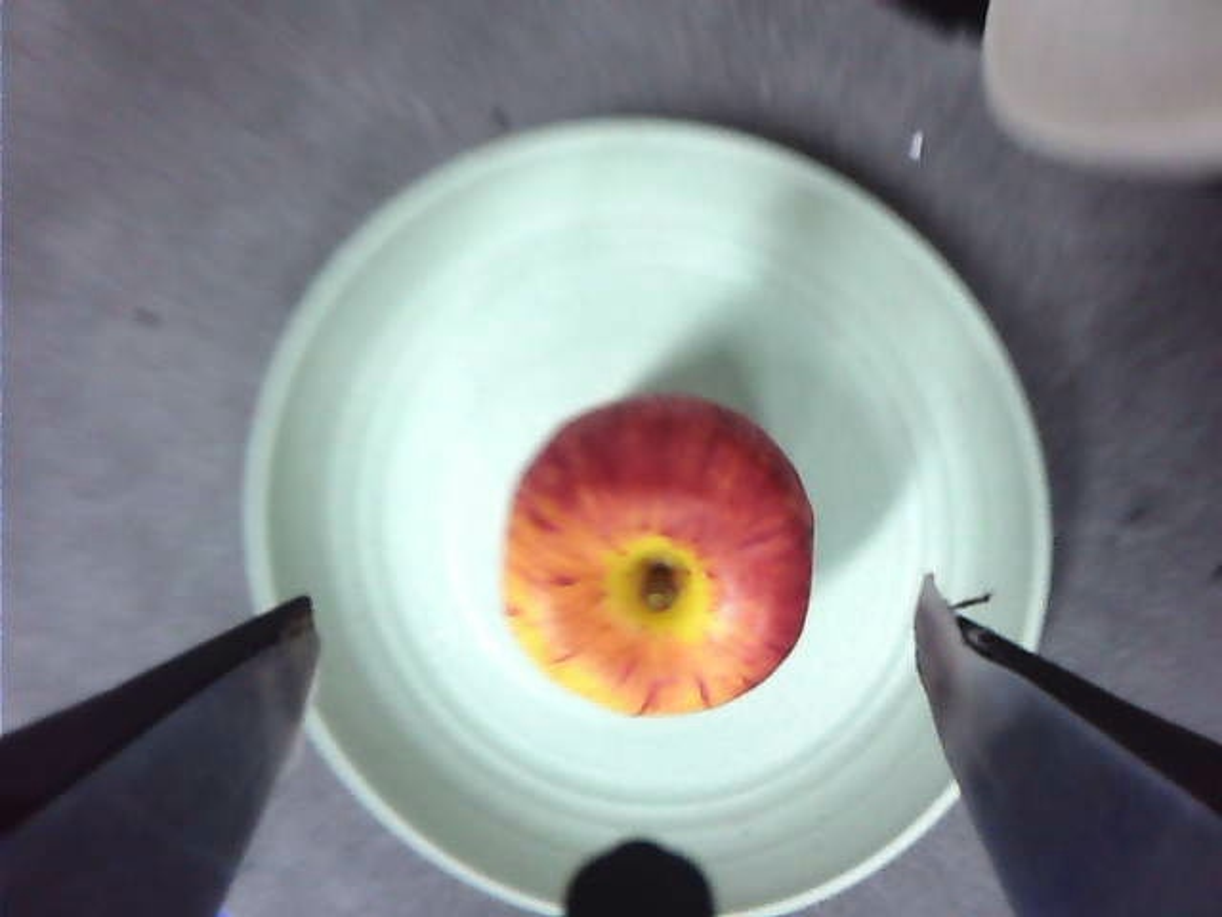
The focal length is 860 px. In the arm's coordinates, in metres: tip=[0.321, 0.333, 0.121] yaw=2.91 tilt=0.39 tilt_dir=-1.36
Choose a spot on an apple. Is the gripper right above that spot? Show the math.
Apple: pixel (659, 553)
Spot straight below the gripper: (656, 581)
Offset right in the picture ~ 0.001 m
Offset up in the picture ~ 0.005 m
Picture right, in the arm's axes = (cos(yaw), sin(yaw)) = (cos(2.91), sin(2.91)) = (-0.973, 0.230)
Picture up, in the arm's axes = (-sin(yaw), cos(yaw)) = (-0.230, -0.973)
Move = offset right * picture right + offset up * picture up = 0.001 * (-0.973, 0.230) + 0.005 * (-0.230, -0.973) = (-0.002, -0.005) m
Target = tip + move = (0.321, 0.333) + (-0.002, -0.005) = (0.319, 0.328) m
Length of the move = sqrt((-0.002)**2 + (-0.005)**2) = 0.005 m
Lined up (within 0.02 m)? 0.005 < 0.02, so yes
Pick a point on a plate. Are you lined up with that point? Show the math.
Plate: pixel (579, 266)
Spot straight below the gripper: (656, 581)
Offset right in the picture ~ -0.029 m
Offset up in the picture ~ 0.073 m
Picture right, in the arm's axes = (cos(yaw), sin(yaw)) = (cos(2.91), sin(2.91)) = (-0.973, 0.230)
Picture up, in the arm's axes = (-sin(yaw), cos(yaw)) = (-0.230, -0.973)
Move = offset right * picture right + offset up * picture up = -0.029 * (-0.973, 0.230) + 0.073 * (-0.230, -0.973) = (0.011, -0.078) m
Target = tip + move = (0.321, 0.333) + (0.011, -0.078) = (0.332, 0.255) m
Length of the move = sqrt(0.011**2 + (-0.078)**2) = 0.079 m
Lined up (within 0.02 m)? 0.079 >= 0.02, so no
